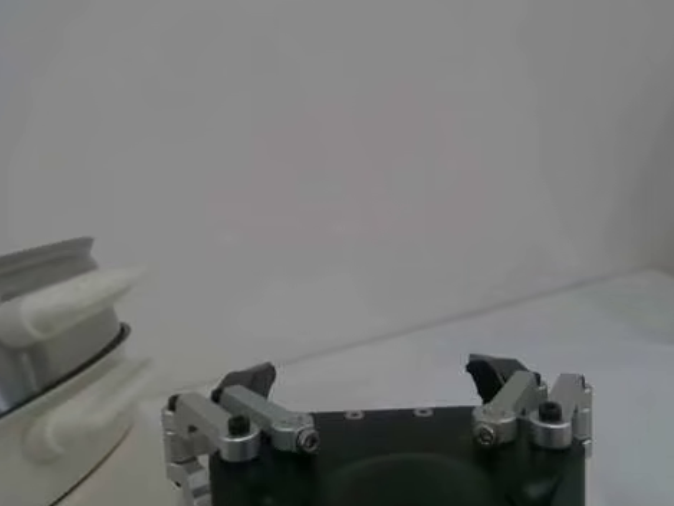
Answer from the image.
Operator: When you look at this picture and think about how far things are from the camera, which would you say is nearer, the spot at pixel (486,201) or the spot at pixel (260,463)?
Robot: spot at pixel (260,463)
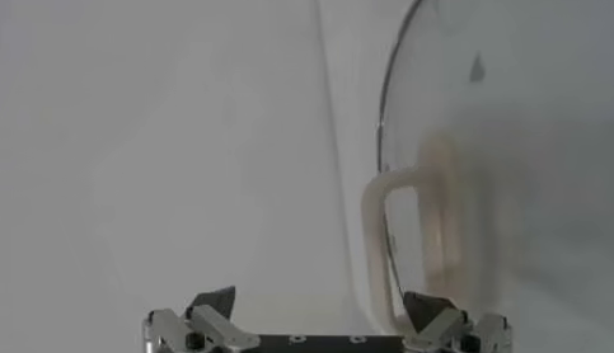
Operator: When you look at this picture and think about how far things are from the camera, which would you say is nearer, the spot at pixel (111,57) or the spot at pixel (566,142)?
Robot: spot at pixel (566,142)
